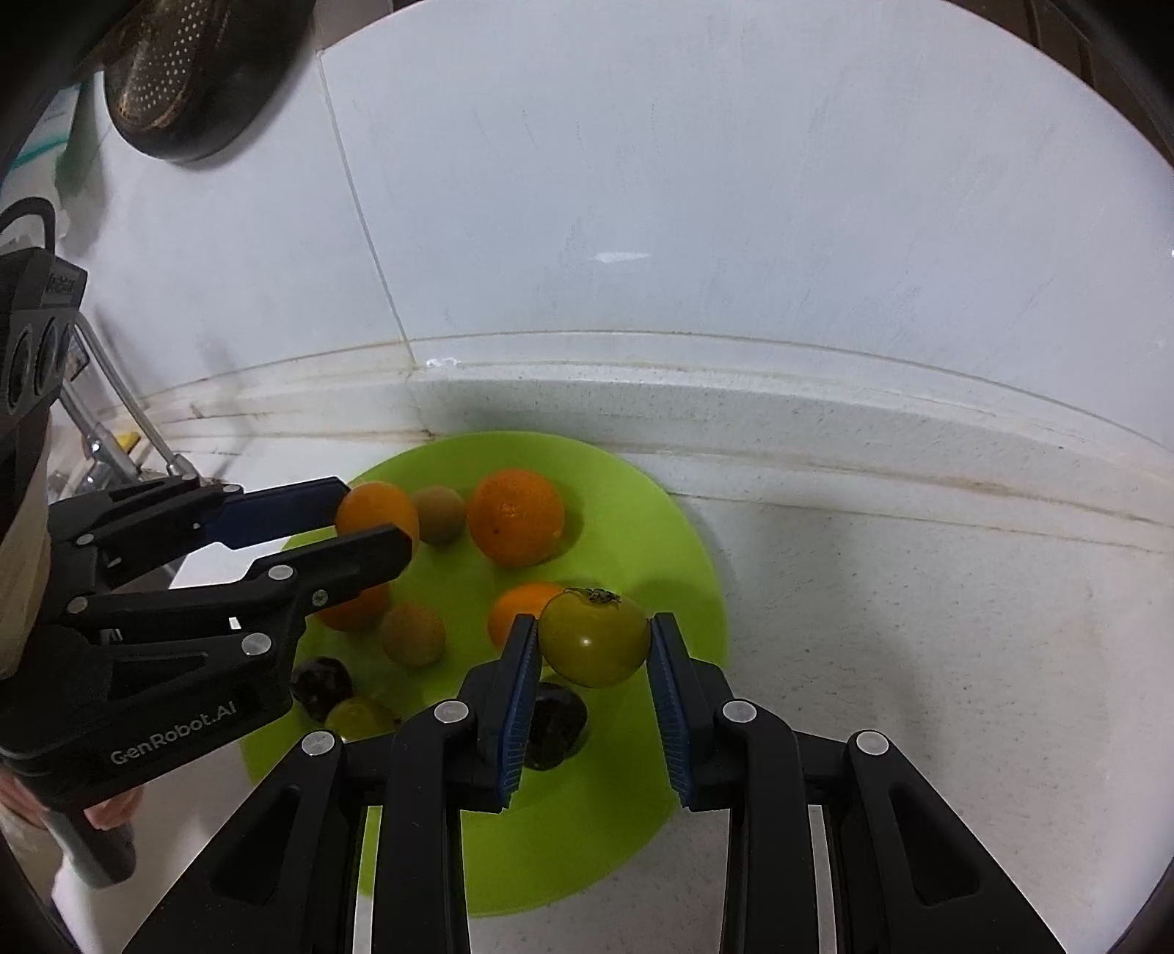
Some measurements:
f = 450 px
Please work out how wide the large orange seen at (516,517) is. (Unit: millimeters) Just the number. 41
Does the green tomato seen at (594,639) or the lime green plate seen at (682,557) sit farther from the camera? lime green plate
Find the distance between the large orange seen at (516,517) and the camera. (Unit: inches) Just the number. 6.9
